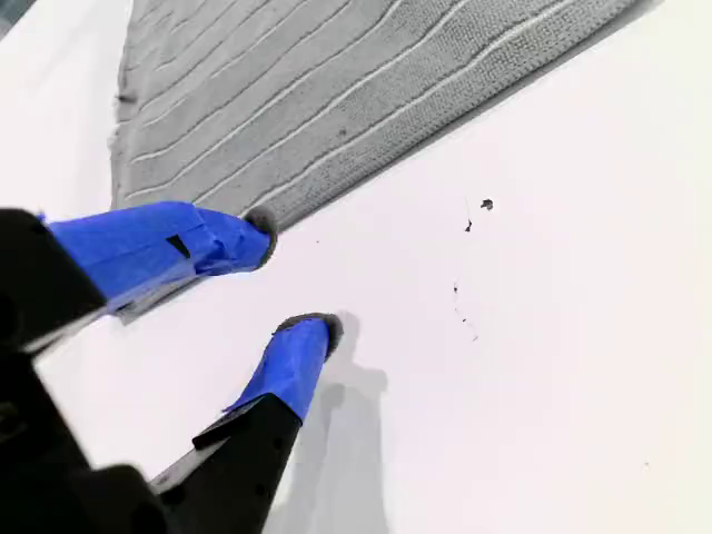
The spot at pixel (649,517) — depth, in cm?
10.2 centimetres
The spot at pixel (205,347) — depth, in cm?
18.9 centimetres
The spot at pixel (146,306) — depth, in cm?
22.1 centimetres
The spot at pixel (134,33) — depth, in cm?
35.3 centimetres
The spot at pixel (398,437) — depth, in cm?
13.9 centimetres
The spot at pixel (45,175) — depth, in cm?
36.0 centimetres
